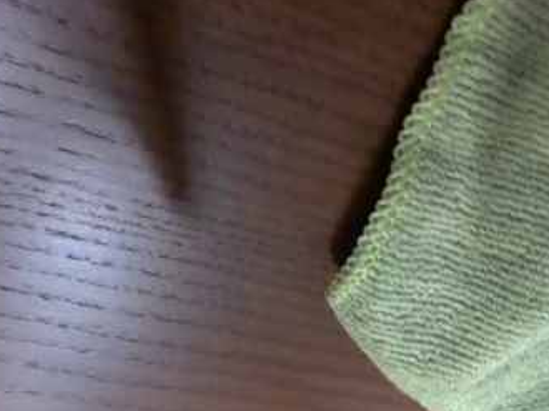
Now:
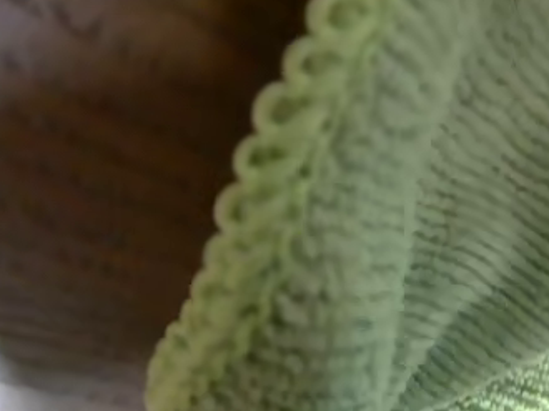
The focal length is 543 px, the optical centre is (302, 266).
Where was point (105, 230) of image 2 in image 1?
[317, 199]
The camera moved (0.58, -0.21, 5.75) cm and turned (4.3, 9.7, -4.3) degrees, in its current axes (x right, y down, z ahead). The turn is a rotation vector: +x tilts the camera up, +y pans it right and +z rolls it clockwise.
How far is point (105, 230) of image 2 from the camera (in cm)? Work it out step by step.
Match in image 1: (317, 199)
Lens distortion: small
Corrected for the turn = (317, 199) rotated by (-4.3, -9.7, 4.3) degrees = (228, 238)
Disparity in x = 228 - 105 = 123 px
Pixels from centre = 228 - 302 = -74 px
Depth = (focal length * move right - pixels from centre * move ahead) / disparity = (543 * 0.58 - (-74) * 5.75) / 123 = (314.94 - (-425.5)) / 123 = 740.44 / 123 = 6.0 cm
